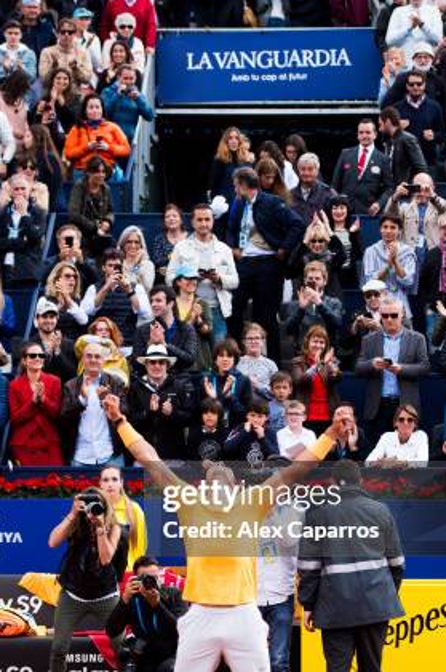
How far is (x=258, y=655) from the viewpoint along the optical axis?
11.9m

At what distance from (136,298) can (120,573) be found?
3915 mm

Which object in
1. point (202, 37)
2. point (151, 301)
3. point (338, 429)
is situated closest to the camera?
point (338, 429)

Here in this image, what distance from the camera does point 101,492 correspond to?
53.8 feet

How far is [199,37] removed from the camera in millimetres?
25751

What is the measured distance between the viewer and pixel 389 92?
75.9 feet

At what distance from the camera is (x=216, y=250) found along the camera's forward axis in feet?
66.6

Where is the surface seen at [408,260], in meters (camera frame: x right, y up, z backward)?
(1.76, 0.72, -20.10)

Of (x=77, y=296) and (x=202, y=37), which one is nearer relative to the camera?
(x=77, y=296)

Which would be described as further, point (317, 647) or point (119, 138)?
point (119, 138)

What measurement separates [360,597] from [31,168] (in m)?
8.64

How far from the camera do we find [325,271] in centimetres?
1986

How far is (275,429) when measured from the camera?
18.4 m

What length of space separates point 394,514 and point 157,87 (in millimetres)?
9881

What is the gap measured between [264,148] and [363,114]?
429cm

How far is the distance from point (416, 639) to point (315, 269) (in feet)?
14.9

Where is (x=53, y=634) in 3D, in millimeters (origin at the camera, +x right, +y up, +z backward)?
(-1293, -2276, -16160)

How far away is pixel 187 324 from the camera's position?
1961cm

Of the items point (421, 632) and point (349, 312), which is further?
point (349, 312)

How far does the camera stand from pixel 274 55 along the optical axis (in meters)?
25.8

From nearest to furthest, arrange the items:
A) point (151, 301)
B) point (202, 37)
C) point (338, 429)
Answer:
1. point (338, 429)
2. point (151, 301)
3. point (202, 37)

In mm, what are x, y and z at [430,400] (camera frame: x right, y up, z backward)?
(1914, -596, -19516)

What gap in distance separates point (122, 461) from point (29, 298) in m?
2.78
